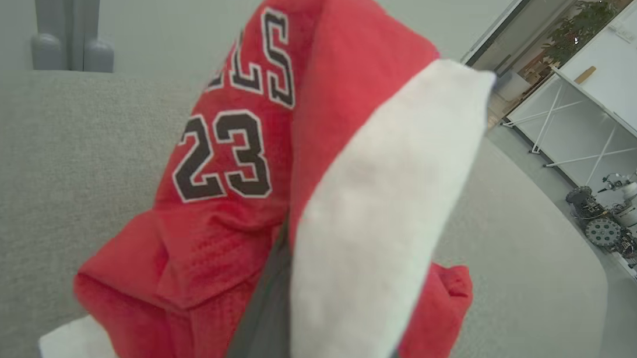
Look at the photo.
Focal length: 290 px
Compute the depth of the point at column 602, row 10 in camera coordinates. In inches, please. About 124.7 inches.
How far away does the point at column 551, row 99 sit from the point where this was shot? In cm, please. About 324.4 centimeters.
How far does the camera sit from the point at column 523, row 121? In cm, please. About 347.1 centimeters.
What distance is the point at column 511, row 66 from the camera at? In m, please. About 4.039 meters.
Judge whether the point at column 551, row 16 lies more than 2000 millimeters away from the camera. Yes.
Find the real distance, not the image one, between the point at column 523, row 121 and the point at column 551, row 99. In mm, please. About 341 millimeters.
